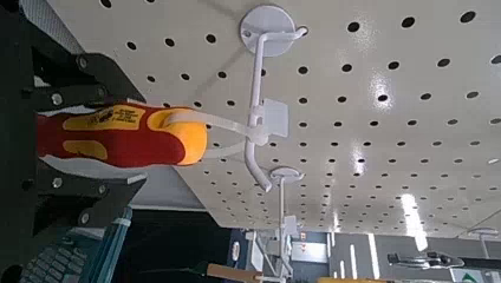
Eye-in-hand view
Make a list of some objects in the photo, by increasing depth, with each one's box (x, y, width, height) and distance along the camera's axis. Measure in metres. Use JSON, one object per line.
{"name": "white zip tie", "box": [163, 110, 106, 48], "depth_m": 0.109}
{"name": "white metal pegboard hook", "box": [240, 6, 67, 185], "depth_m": 0.152}

